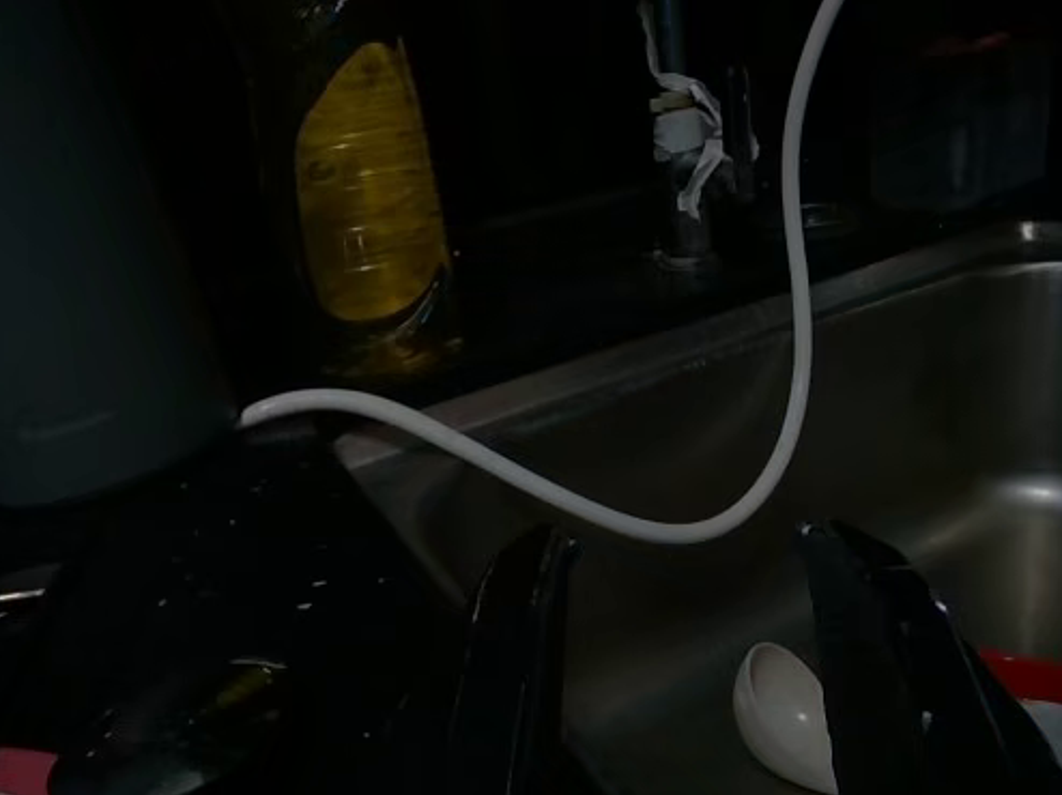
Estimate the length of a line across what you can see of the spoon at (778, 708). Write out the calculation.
Actual size ≈ 6.9 cm
Endpoints: (769, 644), (790, 780)
Size in the image = √((790 - 769)² + (780 - 644)²) = 138 px
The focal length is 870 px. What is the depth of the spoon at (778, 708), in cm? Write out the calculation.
Distance from the camera = focal length · actual size / size in the image = 870 · 6.9 / 138 = 43.5 cm
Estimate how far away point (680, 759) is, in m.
0.46
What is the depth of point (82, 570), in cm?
29.7
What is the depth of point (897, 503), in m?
0.58
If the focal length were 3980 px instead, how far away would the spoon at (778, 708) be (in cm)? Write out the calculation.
Distance from the camera = focal length · actual size / size in the image = 3980 · 6.9 / 138 = 199.0 cm
